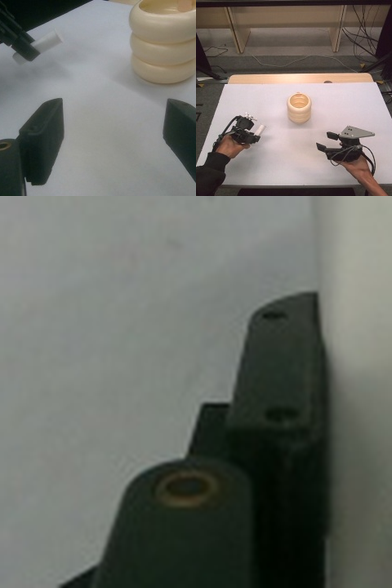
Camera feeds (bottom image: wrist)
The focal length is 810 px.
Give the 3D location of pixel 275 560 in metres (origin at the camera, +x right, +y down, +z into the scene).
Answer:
(0.008, 0.015, 0.075)

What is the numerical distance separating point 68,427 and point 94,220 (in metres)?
0.04

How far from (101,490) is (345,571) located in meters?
0.07

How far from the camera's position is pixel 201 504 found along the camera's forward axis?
0.224ft

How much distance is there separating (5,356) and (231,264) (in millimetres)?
47

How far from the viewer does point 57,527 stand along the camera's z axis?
16.0 cm

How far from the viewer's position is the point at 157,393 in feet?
0.52

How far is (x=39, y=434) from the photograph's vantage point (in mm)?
162

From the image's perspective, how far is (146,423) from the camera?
15.9 centimetres

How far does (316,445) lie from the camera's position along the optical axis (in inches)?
2.87

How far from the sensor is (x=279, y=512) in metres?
0.07

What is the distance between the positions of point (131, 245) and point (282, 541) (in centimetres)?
9.9

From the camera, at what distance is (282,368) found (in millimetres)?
85

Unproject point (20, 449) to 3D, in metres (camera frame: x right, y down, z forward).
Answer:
(-0.032, 0.010, 0.162)

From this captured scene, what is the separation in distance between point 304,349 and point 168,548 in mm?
33

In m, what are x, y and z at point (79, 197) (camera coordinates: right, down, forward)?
(-0.023, -0.039, 0.163)

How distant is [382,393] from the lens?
0.08 metres
